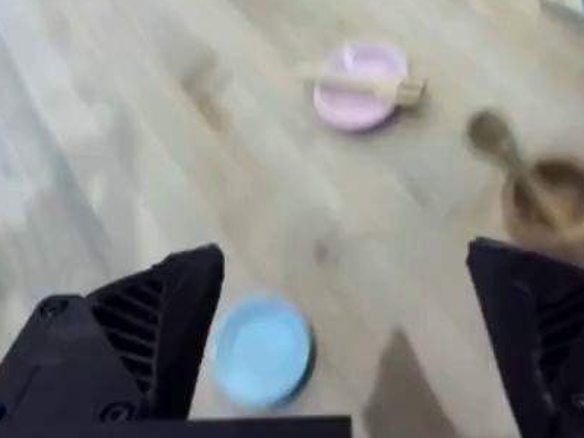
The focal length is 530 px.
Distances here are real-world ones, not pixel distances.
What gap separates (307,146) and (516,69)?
0.562 feet

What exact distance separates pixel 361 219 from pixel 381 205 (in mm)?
19

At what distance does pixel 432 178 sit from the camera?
0.38 m

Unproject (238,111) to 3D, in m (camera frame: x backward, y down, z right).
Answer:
(-0.481, -0.096, -0.047)

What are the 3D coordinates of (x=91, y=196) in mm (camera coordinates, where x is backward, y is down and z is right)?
(-522, -21, -187)

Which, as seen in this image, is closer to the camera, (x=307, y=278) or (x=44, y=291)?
(x=307, y=278)

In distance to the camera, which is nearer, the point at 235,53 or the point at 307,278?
the point at 307,278

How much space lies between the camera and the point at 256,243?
0.43 m

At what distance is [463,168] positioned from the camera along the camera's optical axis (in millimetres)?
377

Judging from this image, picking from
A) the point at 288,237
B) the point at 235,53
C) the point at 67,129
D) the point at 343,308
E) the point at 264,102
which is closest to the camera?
the point at 343,308

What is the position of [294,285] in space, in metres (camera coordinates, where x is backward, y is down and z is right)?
(-0.405, 0.050, 0.002)

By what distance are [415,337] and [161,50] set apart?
38.1cm

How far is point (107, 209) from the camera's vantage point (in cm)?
50.7

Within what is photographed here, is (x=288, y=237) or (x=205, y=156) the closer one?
(x=288, y=237)

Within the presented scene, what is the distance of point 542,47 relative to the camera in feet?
1.24

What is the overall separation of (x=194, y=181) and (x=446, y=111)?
221 mm

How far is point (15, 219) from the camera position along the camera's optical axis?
0.55 metres

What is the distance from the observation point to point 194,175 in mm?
477

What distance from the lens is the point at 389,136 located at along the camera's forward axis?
41.0cm

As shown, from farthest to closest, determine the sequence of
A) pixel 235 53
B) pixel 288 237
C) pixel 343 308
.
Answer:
pixel 235 53 → pixel 288 237 → pixel 343 308

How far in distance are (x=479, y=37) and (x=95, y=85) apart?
0.39 m

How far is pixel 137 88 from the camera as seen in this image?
544mm

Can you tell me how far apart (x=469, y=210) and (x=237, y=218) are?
187 mm
